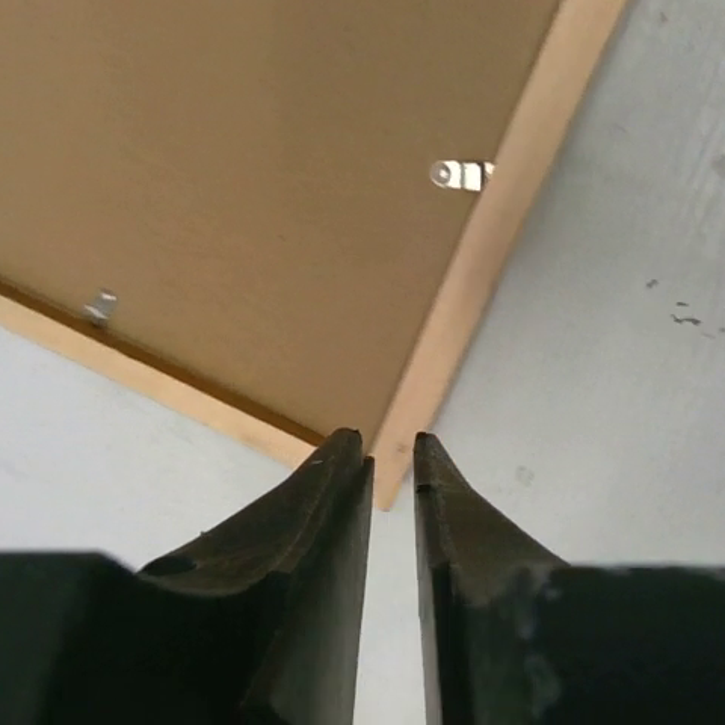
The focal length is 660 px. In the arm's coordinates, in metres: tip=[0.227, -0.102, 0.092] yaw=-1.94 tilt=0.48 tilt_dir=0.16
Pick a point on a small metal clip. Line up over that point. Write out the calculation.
Small metal clip: at (455, 174)
Going straight down, the gripper lands at: (463, 306)
Offset right in the image: about -0.004 m
Offset up in the image: about 0.044 m
Image right, in the arm's axes = (cos(yaw), sin(yaw)) = (cos(-1.94), sin(-1.94)) = (-0.361, -0.933)
Image up, in the arm's axes = (-sin(yaw), cos(yaw)) = (0.933, -0.361)
Move = offset right * image right + offset up * image up = -0.004 * (-0.361, -0.933) + 0.044 * (0.933, -0.361) = (0.042, -0.012) m
Target = tip + move = (0.227, -0.102) + (0.042, -0.012) = (0.269, -0.114) m
Distance to move = sqrt(0.042^2 + (-0.012)^2) = 0.044 m
Lined up before the move (within 0.02 m)? 0.044 >= 0.02, so no
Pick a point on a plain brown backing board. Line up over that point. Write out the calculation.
Plain brown backing board: at (166, 151)
Going straight down, the gripper lands at: (463, 306)
Offset right in the image: about -0.107 m
Offset up in the image: about 0.047 m
Image right, in the arm's axes = (cos(yaw), sin(yaw)) = (cos(-1.94), sin(-1.94)) = (-0.361, -0.933)
Image up, in the arm's axes = (-sin(yaw), cos(yaw)) = (0.933, -0.361)
Move = offset right * image right + offset up * image up = -0.107 * (-0.361, -0.933) + 0.047 * (0.933, -0.361) = (0.082, 0.083) m
Target = tip + move = (0.227, -0.102) + (0.082, 0.083) = (0.309, -0.019) m
Distance to move = sqrt(0.082^2 + 0.083^2) = 0.117 m
Lined up before the move (within 0.02 m)? 0.117 >= 0.02, so no
